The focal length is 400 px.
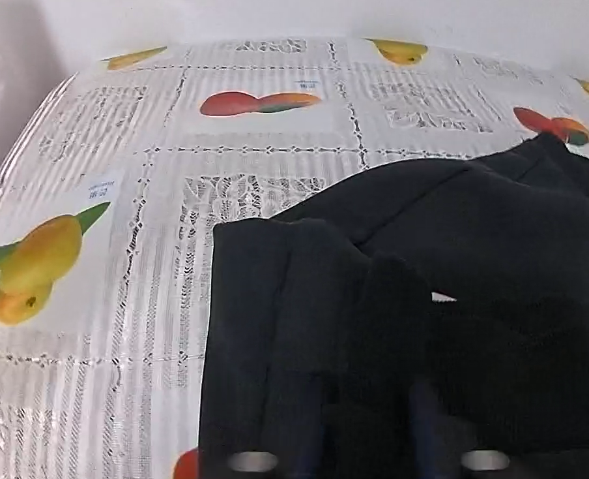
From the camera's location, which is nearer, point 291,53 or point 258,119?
point 258,119

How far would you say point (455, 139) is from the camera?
0.252 m

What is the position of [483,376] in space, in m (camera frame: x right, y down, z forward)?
(0.070, 0.052, 0.133)

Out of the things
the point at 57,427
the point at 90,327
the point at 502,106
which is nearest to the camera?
the point at 57,427

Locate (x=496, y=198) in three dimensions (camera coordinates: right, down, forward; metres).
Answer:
(0.100, -0.023, 0.182)

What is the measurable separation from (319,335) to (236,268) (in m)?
0.045

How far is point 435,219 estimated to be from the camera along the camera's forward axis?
17.9cm

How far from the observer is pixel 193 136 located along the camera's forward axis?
0.802 ft

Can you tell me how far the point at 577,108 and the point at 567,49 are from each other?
9.5cm

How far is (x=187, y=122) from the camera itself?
0.833 feet

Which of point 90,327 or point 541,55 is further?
point 541,55

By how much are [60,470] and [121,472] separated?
29 mm

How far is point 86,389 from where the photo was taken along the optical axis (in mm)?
142

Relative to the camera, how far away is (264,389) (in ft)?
0.432

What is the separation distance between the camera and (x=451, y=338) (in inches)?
5.65

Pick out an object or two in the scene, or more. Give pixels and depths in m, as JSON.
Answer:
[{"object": "folded sleeve panel", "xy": [275, 326], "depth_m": 0.144}]

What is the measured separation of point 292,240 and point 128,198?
10.6cm

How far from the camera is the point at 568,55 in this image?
13.76 inches
